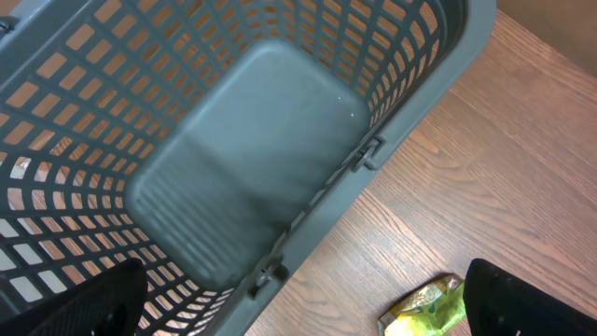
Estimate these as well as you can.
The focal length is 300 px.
Need depth of the basket wall located at (373, 149) from the camera. Give it in mm. No need to be exact. Return JSON. -> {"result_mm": 194}
Is the packet located at (426, 310) nearer to the point the photo was taken from than the spot at (376, 19)? Return JSON. -> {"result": false}
Give me the range from the camera to the spot at (59, 35). Give it in mm. No need to be exact. Return JSON. -> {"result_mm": 261}
Okay, the spot at (176, 207) versus the spot at (4, 121): which one's closer to the camera? Return JSON. -> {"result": "spot at (4, 121)"}
Looking from the camera, how much further away is the spot at (237, 162) than the spot at (195, 319), in mm? No need to be exact. Return JSON. -> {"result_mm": 149}
how far away is the spot at (425, 75) from the camera in this shot
Give it in mm. No need to be exact. Return JSON. -> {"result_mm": 209}
